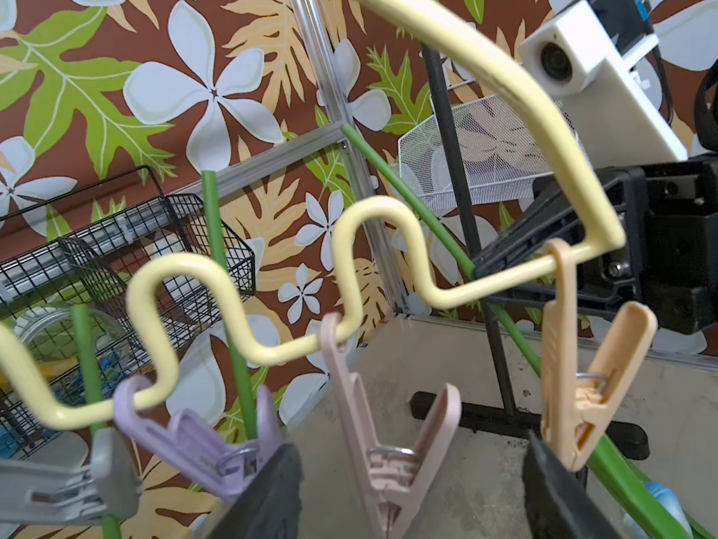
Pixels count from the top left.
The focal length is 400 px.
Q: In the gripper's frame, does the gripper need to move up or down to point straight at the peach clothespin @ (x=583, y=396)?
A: down
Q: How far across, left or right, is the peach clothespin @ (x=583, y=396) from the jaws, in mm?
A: right by 57 mm
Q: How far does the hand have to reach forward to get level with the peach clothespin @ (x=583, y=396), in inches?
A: about 1.5 in
